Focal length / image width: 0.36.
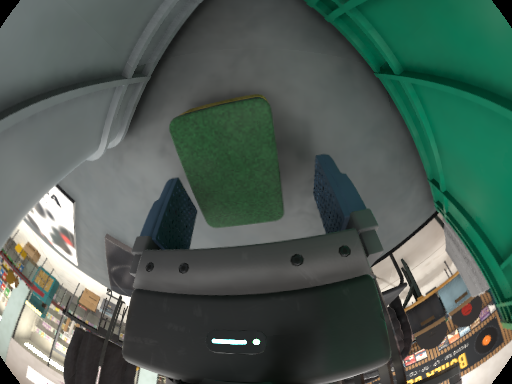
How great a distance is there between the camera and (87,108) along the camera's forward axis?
0.194 ft

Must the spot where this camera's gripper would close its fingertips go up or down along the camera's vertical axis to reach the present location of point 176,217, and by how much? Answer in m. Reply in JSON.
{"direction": "down", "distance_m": 0.021}

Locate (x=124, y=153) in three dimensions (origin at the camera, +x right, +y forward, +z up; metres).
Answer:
(-0.126, 0.141, 0.037)

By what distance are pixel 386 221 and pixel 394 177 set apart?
2.78 inches

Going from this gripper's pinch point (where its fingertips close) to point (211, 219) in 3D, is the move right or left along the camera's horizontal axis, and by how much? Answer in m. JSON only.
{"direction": "left", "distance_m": 0.031}

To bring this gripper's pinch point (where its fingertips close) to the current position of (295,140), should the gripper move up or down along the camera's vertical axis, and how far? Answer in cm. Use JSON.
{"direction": "up", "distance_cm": 3.7}

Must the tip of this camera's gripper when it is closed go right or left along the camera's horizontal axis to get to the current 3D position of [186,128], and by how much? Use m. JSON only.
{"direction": "left", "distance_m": 0.037}

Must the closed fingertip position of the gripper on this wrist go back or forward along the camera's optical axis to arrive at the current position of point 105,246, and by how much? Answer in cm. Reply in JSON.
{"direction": "forward", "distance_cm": 8.8}

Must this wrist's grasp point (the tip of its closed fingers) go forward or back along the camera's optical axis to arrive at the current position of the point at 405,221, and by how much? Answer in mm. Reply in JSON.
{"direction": "forward", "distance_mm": 69}

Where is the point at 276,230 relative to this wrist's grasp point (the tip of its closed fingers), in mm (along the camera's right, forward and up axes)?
(28, 67, -47)

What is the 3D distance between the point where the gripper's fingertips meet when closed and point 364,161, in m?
0.111

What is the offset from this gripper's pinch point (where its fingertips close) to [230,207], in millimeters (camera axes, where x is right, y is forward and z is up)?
(-14, 6, -16)

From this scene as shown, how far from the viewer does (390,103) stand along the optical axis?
11.5 cm

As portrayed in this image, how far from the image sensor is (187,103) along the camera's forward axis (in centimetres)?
12.1

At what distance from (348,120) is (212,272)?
143 millimetres

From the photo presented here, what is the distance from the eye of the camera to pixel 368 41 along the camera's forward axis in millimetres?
71

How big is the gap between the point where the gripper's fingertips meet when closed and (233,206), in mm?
20

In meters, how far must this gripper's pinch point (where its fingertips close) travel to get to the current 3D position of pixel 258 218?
0.029

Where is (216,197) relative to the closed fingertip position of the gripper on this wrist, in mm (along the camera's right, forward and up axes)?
(-24, 0, -8)

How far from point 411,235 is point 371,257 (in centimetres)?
27.6
